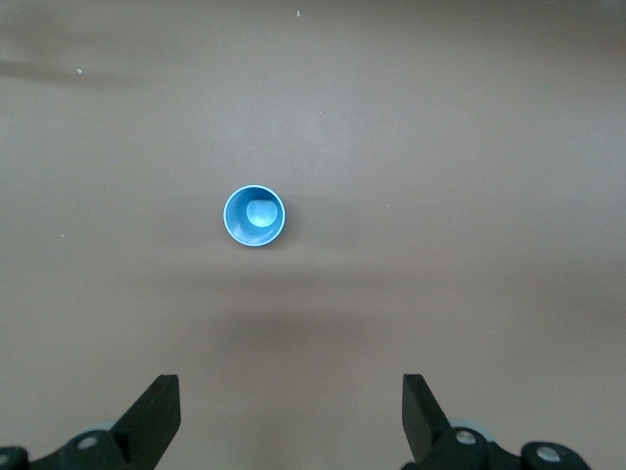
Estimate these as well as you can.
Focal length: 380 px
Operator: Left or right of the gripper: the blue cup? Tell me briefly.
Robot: The blue cup? left.
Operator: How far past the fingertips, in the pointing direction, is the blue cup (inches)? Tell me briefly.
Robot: 17.1 inches ahead.
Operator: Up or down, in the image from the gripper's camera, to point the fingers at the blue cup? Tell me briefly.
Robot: Up.
